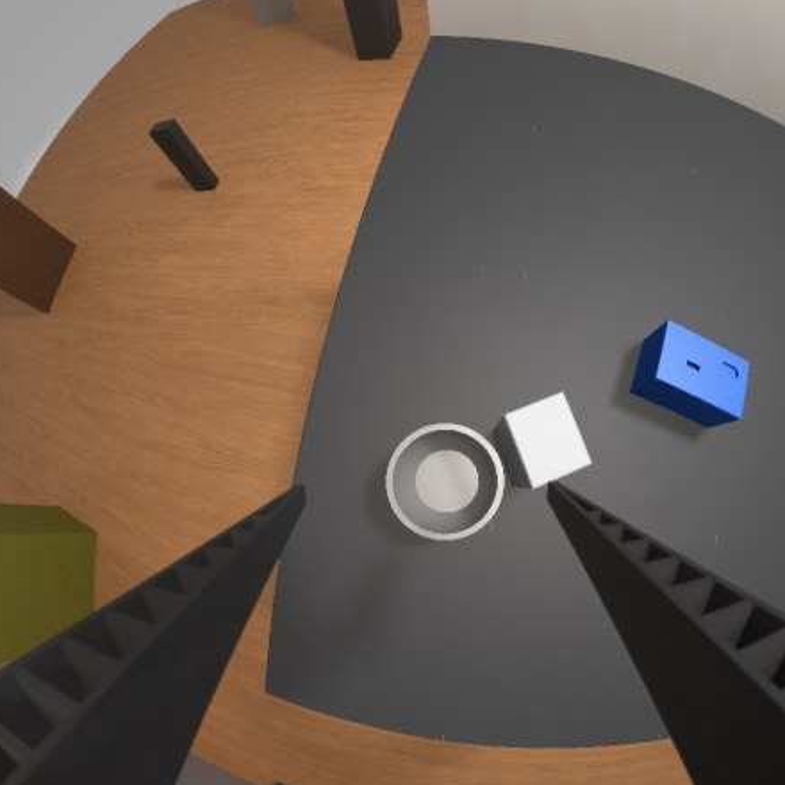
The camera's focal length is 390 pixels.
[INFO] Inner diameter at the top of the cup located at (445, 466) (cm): 6.0 cm
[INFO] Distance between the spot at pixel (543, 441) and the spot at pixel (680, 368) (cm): 12.4 cm
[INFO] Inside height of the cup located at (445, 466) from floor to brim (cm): 4.2 cm
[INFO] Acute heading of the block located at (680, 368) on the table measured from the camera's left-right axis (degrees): 25°
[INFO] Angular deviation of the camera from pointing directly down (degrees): 16°
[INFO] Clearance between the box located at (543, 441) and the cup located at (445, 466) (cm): 0.6 cm
